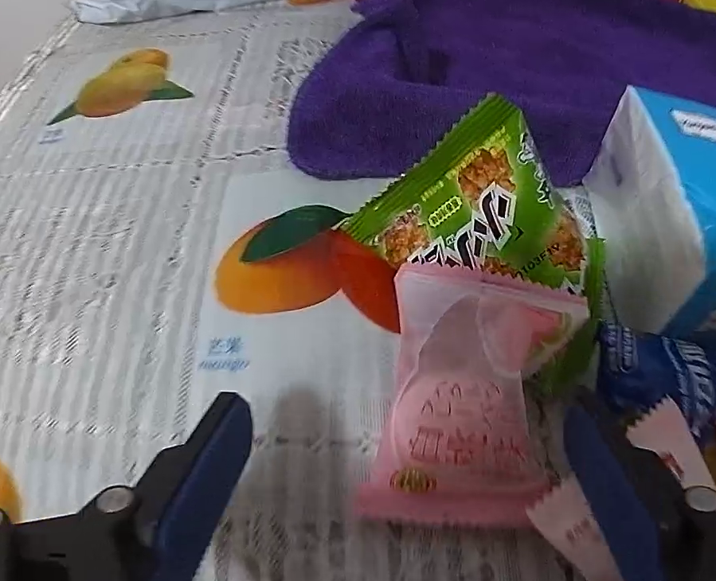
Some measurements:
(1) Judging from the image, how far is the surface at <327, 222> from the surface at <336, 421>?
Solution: 7.4 cm.
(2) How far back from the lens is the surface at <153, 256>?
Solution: 17.0 cm.
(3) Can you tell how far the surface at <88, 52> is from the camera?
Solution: 26.1 cm.
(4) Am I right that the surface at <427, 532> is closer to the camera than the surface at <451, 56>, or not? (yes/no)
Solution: Yes.
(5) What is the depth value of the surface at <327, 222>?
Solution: 17.8 cm.
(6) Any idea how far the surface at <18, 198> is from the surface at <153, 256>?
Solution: 9.3 cm.
